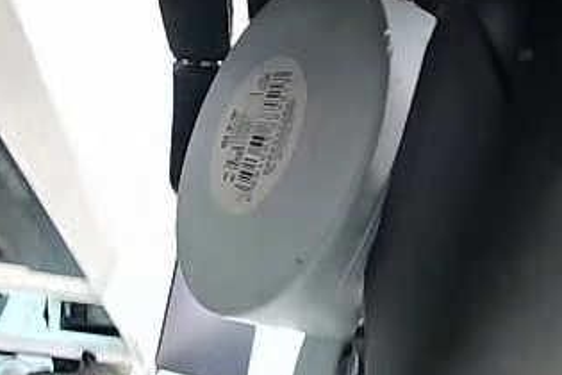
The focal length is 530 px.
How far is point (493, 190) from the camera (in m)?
0.050
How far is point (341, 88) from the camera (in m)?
0.082
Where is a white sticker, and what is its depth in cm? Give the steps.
Pixel: (257, 138)
Endpoints: (227, 211), (289, 57)
Span in the image = sqrt((289 - 227)^2 + (211 - 57)^2) = 166 px
Actual span: about 3.0 cm
Distance from the camera = focal length * actual span / span in the image = 530 * 3.0 / 166 = 9.6 cm
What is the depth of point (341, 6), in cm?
9.0
